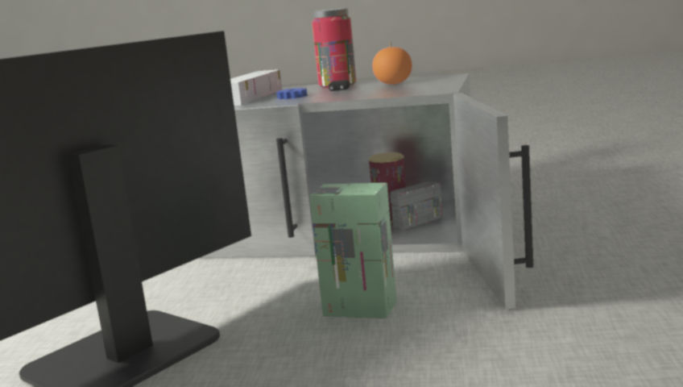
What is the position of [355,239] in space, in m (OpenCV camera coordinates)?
(0.019, 0.062, 1.005)

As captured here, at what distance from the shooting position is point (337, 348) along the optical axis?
950 mm

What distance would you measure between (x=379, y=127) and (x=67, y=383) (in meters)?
0.807

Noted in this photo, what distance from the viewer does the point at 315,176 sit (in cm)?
156.1

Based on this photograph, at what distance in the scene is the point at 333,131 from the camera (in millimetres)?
1526

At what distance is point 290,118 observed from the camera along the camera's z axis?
1.242 m

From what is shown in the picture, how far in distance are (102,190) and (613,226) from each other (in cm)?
86.2

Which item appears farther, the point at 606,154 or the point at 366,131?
the point at 606,154

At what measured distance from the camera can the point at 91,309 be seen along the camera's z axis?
116.5cm

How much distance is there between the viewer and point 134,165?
974 mm

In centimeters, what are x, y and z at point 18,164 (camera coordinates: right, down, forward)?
(-36.8, -3.4, 85.3)

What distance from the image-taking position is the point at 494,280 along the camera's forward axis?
1.049 m

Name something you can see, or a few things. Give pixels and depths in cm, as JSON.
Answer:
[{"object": "charger", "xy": [339, 85], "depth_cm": 137.0}, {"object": "box", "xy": [416, 205], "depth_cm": 135.6}, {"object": "jar", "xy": [333, 46], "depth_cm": 139.5}, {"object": "monitor", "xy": [114, 197], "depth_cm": 92.4}]

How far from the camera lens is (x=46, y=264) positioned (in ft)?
2.917

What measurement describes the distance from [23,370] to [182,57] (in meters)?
0.457

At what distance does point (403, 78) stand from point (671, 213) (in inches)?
21.21

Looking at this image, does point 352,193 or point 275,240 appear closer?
point 352,193

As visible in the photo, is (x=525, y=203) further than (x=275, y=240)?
No
